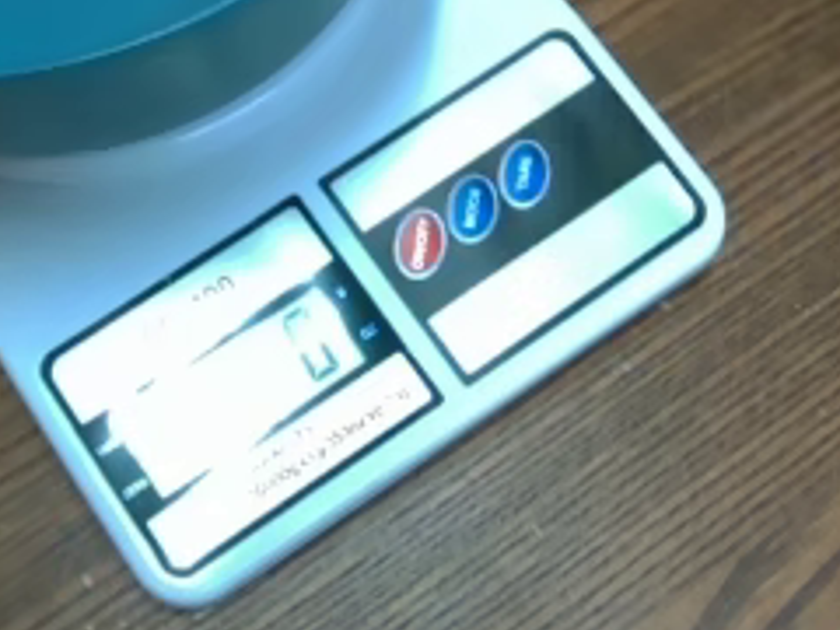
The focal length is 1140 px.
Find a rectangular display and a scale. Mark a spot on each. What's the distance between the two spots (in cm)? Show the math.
Rectangular display: pixel (243, 379), depth ≈ 24.3 cm
Scale: pixel (271, 292), depth ≈ 24.8 cm
Gap in the image plane ≈ 2.0 cm
Depth gap = 24.8 - 24.3 = 0.5 cm
Distance = √(gap in the image plane² + depth gap²) = √(2.0² + 0.5²) = 2.1 cm
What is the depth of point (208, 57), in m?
0.191
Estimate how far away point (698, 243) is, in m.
0.251
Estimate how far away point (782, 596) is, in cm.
23.9
